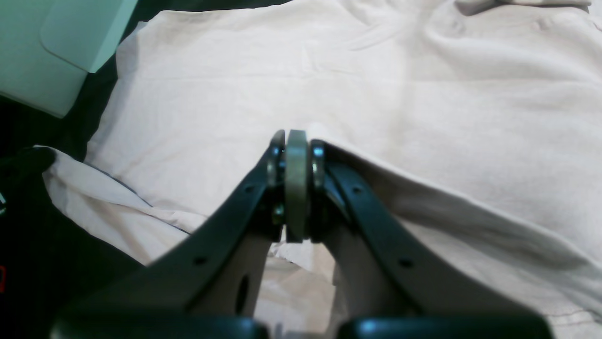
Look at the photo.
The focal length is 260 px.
* **distance camera to the point at (446, 32):** 23.0 cm
* **nearer of the point at (500, 86) and the point at (319, 80):** the point at (500, 86)
* **range to the point at (597, 71):** 18.0 cm
